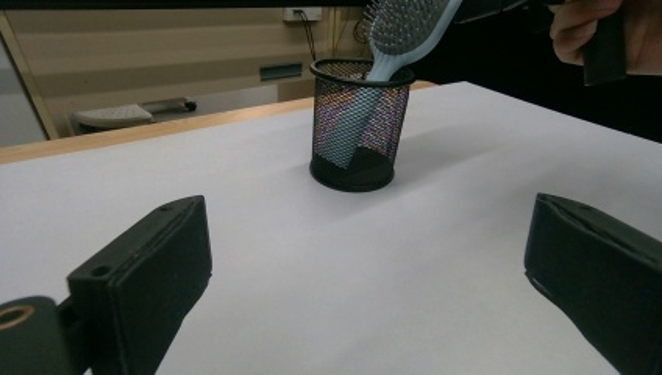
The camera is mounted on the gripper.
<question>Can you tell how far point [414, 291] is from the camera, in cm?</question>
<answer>21.4 centimetres</answer>
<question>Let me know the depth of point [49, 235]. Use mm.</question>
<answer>241 millimetres</answer>
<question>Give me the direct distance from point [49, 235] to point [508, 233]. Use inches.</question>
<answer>13.5 inches</answer>
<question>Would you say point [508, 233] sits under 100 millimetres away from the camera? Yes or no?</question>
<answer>no</answer>
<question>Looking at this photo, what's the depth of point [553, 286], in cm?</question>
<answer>8.1 centimetres</answer>
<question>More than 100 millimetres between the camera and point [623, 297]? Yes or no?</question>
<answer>no</answer>
